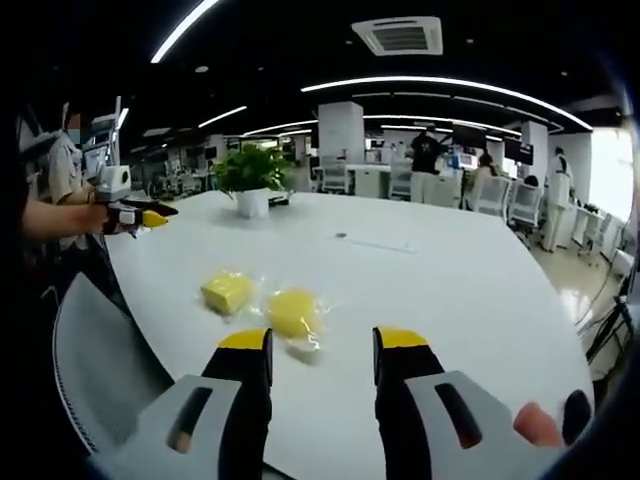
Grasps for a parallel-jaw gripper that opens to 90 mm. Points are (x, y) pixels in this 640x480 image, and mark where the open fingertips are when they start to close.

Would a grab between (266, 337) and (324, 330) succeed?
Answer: No

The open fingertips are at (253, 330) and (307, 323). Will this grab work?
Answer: No

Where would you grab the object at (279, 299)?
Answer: [[267, 322], [320, 314]]

